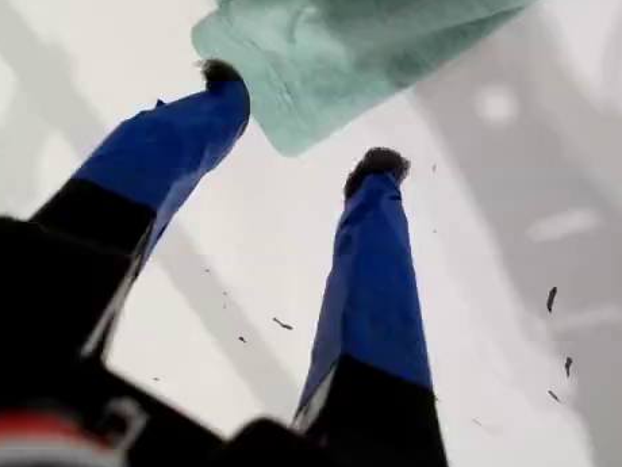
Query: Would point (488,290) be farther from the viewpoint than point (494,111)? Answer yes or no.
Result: Yes.
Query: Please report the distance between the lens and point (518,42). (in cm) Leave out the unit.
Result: 19.8
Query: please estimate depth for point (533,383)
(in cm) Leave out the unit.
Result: 25.9
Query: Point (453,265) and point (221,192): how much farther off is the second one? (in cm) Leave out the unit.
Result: 4.1
